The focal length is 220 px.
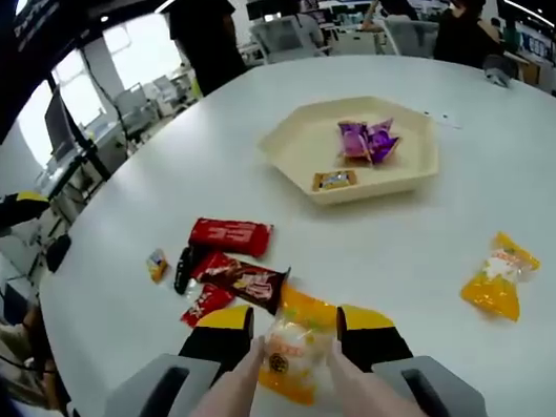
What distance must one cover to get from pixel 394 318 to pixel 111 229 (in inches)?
15.54

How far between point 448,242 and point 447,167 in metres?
0.103

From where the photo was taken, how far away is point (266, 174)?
0.264 meters

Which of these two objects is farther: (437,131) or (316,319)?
(437,131)

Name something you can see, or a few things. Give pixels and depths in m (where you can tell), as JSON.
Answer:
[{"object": "purple packet", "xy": [362, 142], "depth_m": 0.226}, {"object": "beige hexagonal tray", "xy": [418, 170]}, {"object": "orange-yellow snack packet", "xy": [292, 349], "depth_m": 0.110}]

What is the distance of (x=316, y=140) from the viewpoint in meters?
0.280

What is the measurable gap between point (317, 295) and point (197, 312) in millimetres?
92

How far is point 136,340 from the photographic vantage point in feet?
0.503

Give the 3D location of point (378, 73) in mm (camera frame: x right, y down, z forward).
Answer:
(260, -361, 466)

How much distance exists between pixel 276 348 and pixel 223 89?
811 millimetres

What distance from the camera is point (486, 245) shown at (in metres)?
0.123

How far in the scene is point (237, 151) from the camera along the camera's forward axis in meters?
0.327

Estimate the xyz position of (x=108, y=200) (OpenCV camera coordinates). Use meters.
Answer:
(-0.365, -0.016, 0.378)

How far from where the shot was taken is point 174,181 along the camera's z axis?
324 millimetres

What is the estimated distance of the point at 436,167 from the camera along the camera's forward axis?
15.9cm

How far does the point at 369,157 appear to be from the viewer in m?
0.219

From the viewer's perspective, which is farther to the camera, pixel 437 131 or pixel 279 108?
pixel 279 108

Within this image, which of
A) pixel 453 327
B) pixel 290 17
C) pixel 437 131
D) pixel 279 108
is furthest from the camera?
pixel 290 17
